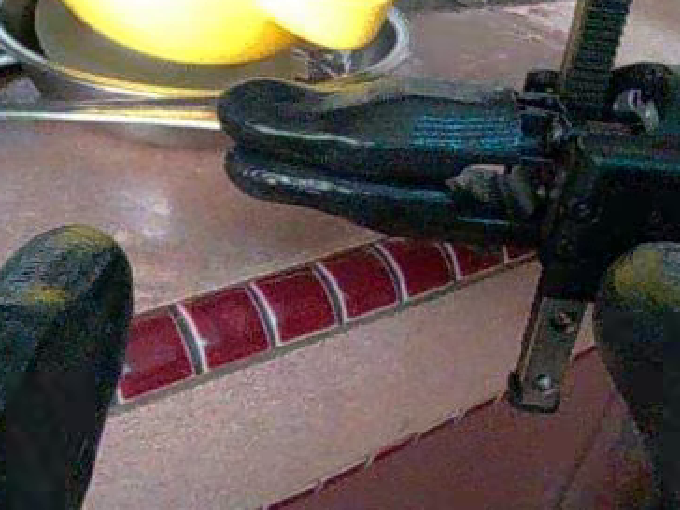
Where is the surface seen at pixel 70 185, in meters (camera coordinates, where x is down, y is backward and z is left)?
(-0.019, -0.206, 0.075)

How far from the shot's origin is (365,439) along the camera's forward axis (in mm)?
230

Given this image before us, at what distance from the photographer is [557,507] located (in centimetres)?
60.9

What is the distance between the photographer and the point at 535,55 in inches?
13.45

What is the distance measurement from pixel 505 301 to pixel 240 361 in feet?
0.29

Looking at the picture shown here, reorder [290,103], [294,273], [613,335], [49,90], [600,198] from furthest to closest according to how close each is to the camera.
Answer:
[49,90] → [294,273] → [290,103] → [600,198] → [613,335]

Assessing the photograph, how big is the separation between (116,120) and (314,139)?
72 mm

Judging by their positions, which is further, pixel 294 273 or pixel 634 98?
pixel 294 273

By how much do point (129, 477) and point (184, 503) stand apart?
2.4 centimetres

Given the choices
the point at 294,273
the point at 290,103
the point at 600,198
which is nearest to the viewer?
the point at 600,198

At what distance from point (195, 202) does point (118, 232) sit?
24 mm

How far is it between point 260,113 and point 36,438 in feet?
0.36

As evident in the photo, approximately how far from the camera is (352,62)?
10.65 inches

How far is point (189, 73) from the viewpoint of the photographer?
23.0cm

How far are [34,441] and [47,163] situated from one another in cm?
16.0

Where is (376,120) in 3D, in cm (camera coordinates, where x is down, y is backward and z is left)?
(-3.0, -16.5, -0.8)

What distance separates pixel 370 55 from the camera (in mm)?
272

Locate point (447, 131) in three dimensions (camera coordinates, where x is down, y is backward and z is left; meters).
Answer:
(-0.027, -0.163, -0.023)

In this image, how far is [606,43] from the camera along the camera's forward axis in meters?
0.16

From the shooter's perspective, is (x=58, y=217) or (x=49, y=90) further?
(x=49, y=90)

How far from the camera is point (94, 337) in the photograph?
0.08 m

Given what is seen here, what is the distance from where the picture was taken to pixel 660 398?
0.295ft

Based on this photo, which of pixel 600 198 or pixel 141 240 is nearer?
pixel 600 198
